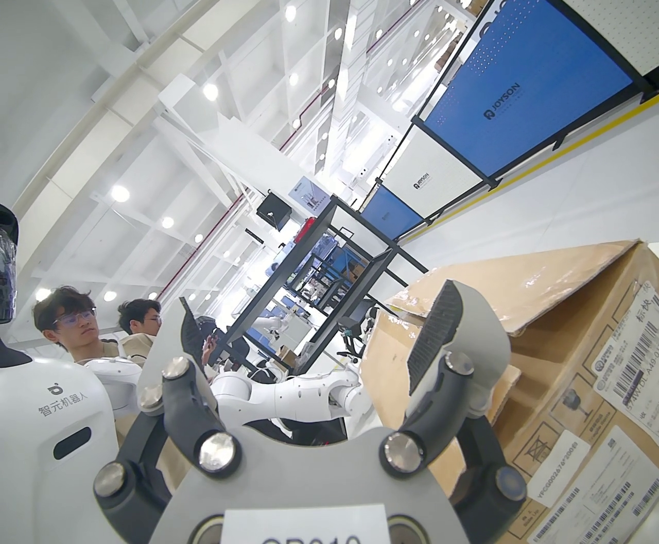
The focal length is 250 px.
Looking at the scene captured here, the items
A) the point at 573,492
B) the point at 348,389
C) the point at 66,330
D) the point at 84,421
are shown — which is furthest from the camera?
the point at 66,330

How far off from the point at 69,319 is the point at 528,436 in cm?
130.2

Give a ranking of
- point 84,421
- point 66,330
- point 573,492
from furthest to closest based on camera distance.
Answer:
point 66,330 → point 84,421 → point 573,492

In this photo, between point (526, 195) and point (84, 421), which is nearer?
point (84, 421)

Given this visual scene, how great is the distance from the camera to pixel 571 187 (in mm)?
1470

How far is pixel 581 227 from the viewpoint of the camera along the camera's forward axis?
1.222m

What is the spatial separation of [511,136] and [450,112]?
588 millimetres

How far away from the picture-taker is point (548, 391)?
159 millimetres

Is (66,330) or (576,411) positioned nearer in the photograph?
(576,411)

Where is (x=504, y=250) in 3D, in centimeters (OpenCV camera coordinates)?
(128.6, -16.9, 169.5)

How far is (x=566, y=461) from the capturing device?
0.508 feet

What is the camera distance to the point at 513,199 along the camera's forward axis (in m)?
2.050

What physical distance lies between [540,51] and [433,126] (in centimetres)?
111.5

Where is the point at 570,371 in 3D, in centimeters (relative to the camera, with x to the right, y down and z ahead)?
(16.9, 6.4, 15.8)

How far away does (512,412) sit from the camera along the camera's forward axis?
17.2 centimetres

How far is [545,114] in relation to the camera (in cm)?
176.9

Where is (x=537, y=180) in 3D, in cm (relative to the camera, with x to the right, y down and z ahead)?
(174.4, -76.7, 188.4)

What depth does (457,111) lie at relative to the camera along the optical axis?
2219 mm

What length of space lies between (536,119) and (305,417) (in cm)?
269.0

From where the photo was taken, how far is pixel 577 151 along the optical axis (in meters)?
1.617

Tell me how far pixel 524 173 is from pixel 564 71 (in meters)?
0.852

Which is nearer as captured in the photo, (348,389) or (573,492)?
(573,492)

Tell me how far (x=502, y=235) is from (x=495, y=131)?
1.089 m
